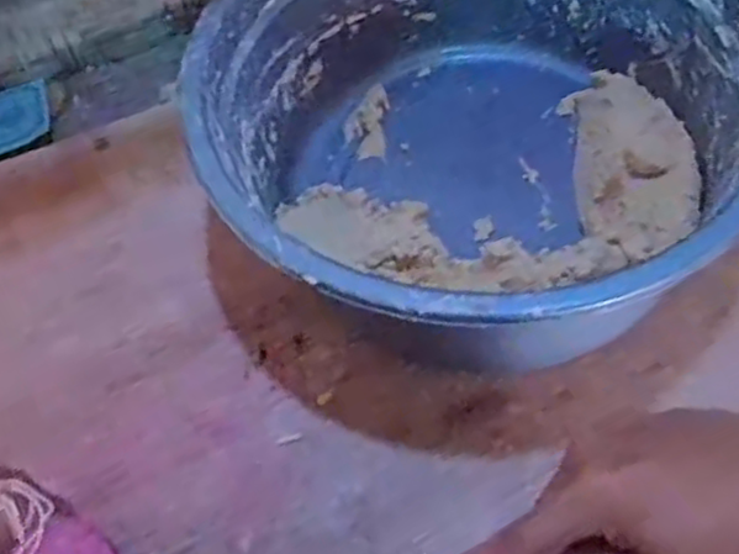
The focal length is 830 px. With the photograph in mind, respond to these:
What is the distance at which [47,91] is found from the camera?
0.919 metres

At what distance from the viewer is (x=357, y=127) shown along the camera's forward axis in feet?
2.424

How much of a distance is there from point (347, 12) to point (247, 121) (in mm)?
157

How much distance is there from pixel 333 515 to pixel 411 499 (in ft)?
0.168

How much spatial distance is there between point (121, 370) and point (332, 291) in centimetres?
24.5

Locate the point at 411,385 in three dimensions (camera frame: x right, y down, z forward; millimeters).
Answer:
(32, 75, 618)

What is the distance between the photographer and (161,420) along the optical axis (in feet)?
2.012

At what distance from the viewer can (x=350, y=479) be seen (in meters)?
0.583

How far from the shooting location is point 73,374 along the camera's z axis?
65.3 centimetres

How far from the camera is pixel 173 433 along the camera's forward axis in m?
0.608

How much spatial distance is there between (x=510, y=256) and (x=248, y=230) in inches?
7.54

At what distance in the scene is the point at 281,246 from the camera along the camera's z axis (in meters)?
0.484

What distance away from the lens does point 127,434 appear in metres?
0.612

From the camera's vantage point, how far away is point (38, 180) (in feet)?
2.524

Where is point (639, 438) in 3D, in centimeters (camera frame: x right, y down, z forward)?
(10.9, 6.3, 34.0)

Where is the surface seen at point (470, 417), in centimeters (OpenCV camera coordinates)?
(7.3, 9.4, 59.8)

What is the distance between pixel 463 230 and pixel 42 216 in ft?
1.208

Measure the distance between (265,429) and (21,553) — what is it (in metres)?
0.163
